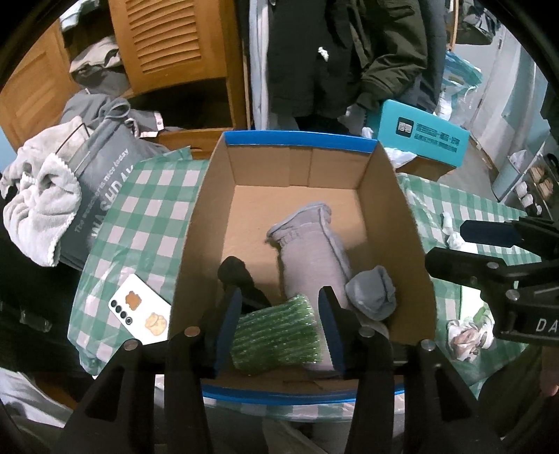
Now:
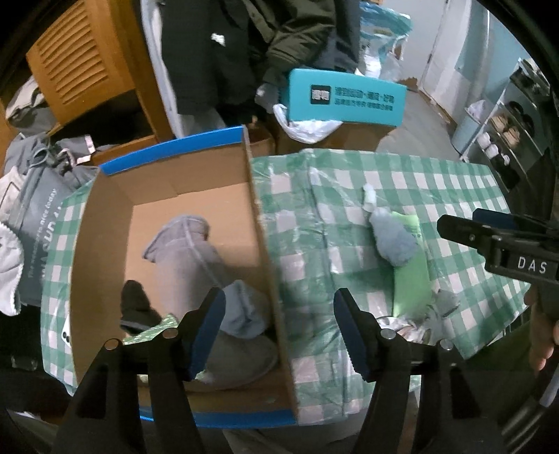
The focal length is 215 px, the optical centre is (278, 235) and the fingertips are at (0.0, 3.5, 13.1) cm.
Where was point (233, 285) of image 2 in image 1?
[375, 269]
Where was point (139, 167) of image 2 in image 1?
[268, 147]
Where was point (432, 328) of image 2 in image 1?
[488, 331]
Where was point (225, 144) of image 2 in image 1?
[357, 150]
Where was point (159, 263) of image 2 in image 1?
[291, 241]
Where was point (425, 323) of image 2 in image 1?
[484, 327]
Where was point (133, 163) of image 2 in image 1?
[264, 142]
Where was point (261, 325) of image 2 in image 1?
[393, 307]
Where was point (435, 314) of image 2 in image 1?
[490, 321]
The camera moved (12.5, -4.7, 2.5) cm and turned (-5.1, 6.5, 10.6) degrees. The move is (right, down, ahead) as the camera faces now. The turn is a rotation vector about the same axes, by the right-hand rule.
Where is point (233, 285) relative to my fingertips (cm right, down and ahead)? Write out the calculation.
Same point in image 1: (375, 269)
Lens distortion: too large to triangulate
Estimated depth ≈ 19.8 cm
Right of the camera ≈ -4.2 cm
Down from the camera ≈ 4.8 cm
Offset = (right, down, depth) - fingertips = (-4.2, 4.8, 19.8) - (0.0, 3.5, 13.1) = (-4.2, 1.3, 6.7) cm
Would the fingertips close on that exact spot? no
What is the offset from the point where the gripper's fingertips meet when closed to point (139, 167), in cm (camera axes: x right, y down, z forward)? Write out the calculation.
Same point in image 1: (268, 147)
Lens distortion: too large to triangulate
Estimated depth ≈ 24.8 cm
Right of the camera ≈ -19.8 cm
Down from the camera ≈ -9.6 cm
Offset = (right, down, depth) - fingertips = (-19.8, -9.6, 24.8) - (0.0, 3.5, 13.1) = (-19.8, -13.1, 11.7) cm
Would the fingertips close on that exact spot? no
